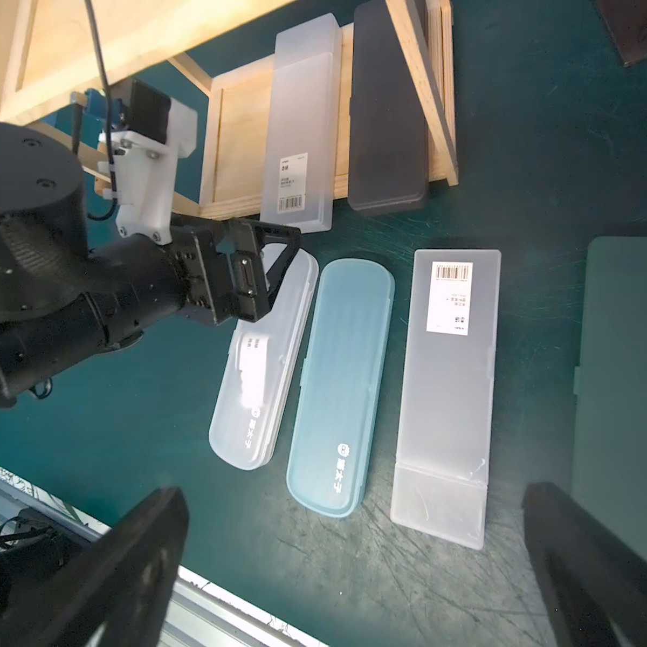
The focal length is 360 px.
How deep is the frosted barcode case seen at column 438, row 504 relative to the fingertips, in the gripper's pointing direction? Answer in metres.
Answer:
0.123 metres or so.
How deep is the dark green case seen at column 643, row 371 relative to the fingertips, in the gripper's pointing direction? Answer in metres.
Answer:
0.139 metres or so.
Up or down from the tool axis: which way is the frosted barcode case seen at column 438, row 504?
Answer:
Move down.
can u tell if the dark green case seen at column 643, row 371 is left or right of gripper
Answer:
right
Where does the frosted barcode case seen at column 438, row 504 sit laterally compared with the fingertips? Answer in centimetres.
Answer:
Just about 6.9 centimetres to the right.
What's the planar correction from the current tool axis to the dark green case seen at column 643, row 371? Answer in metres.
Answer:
The gripper should go 0.199 metres to the right and 0.058 metres down.
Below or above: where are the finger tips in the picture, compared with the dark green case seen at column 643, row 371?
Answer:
In the picture, the finger tips are below the dark green case seen at column 643, row 371.
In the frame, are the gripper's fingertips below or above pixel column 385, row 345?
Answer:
In the frame, the gripper's fingertips are below pixel column 385, row 345.
